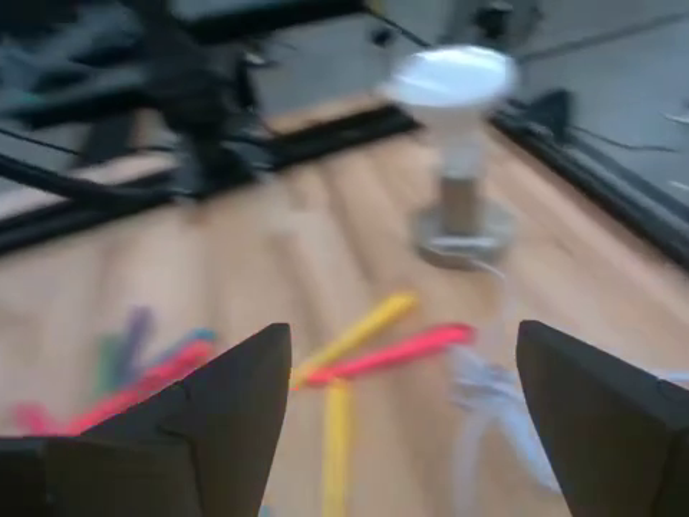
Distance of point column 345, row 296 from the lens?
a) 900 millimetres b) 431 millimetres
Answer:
b
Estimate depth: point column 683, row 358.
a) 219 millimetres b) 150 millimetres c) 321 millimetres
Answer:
c
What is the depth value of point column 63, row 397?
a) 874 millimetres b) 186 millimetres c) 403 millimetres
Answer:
c
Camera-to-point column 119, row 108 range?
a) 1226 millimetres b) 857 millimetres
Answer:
b
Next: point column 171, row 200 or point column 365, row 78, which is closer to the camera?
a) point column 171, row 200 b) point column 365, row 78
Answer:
a
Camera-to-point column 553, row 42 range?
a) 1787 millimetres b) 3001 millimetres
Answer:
b
